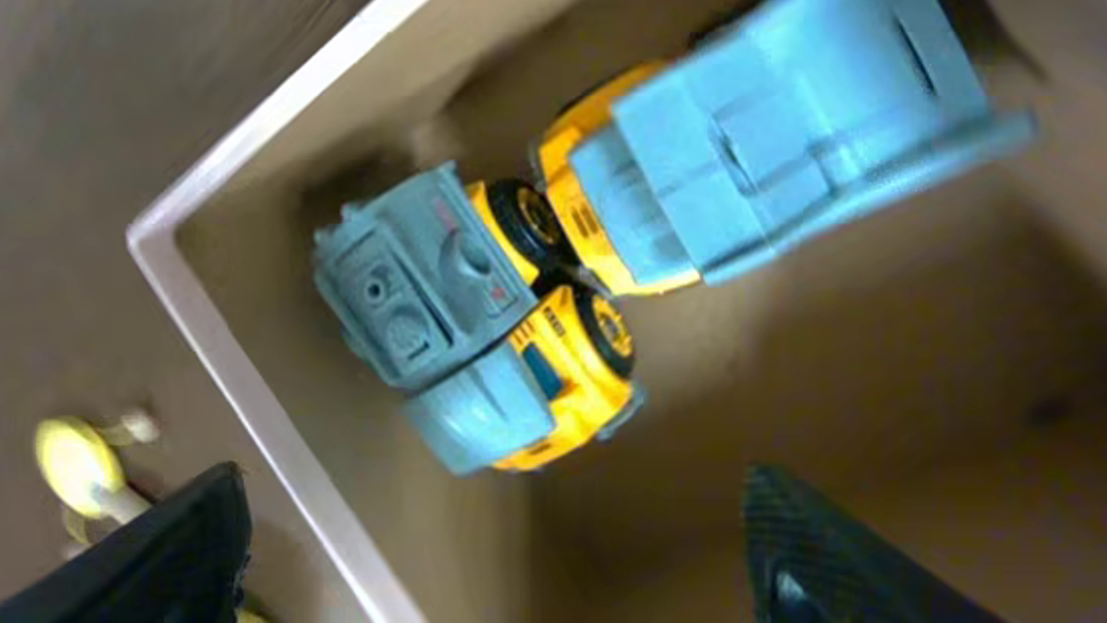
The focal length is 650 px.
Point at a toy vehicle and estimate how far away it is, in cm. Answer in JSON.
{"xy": [752, 142], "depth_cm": 13.3}
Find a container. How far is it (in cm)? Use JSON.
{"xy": [876, 362], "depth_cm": 20.3}
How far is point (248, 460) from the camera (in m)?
0.313
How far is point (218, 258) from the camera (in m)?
0.175
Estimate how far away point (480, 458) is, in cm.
18.0
